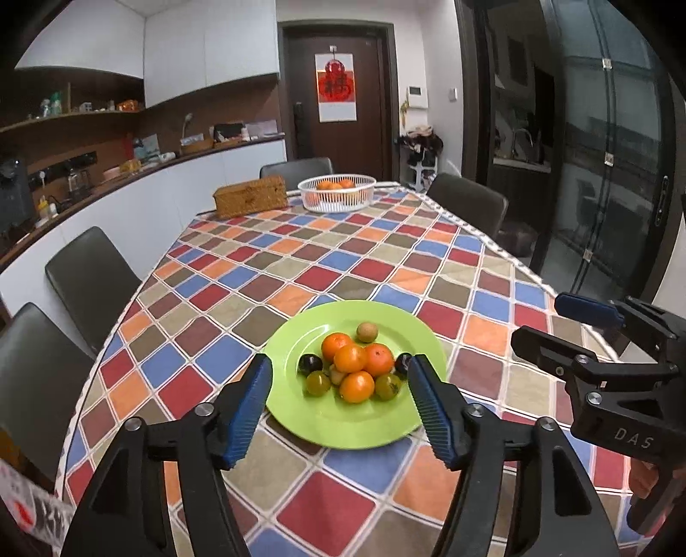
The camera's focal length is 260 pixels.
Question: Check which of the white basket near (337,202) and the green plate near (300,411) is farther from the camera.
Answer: the white basket

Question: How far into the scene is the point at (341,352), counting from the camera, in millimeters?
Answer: 274 mm

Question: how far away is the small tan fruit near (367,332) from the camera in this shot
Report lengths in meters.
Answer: 0.325 m

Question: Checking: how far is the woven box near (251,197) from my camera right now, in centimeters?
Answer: 81.5 cm

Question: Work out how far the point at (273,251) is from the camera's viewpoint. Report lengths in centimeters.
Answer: 58.5 cm

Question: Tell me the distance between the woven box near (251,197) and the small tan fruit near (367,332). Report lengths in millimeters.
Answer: 697 mm

